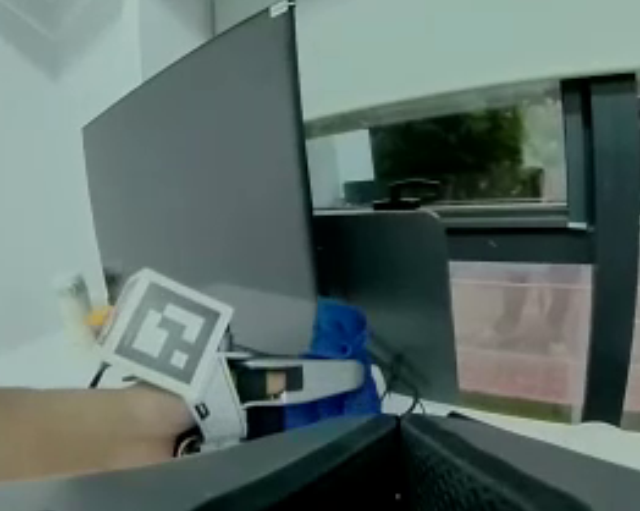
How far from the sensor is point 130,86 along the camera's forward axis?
866 millimetres

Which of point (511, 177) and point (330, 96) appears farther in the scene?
point (330, 96)

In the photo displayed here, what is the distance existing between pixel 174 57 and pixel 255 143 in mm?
748

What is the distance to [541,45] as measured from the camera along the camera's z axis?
1.507 feet

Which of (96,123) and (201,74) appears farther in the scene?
(96,123)

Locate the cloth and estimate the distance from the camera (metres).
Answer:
(340, 333), 0.301 metres

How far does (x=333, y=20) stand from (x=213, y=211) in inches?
21.10

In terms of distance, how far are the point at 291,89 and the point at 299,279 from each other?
0.176 meters

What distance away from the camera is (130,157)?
0.549 metres

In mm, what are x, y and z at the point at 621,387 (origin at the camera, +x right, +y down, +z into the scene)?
(538, 254, 517)

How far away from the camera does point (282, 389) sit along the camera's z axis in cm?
25.8

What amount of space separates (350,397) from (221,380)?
0.352ft

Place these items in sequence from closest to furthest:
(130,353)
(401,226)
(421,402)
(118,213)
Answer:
(130,353)
(401,226)
(421,402)
(118,213)

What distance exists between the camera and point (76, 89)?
1.209 m

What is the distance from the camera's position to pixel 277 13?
29.9cm

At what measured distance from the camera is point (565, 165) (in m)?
0.536

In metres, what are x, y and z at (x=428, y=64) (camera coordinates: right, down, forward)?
(0.185, -0.343, 0.592)

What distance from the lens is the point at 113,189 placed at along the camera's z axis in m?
0.623
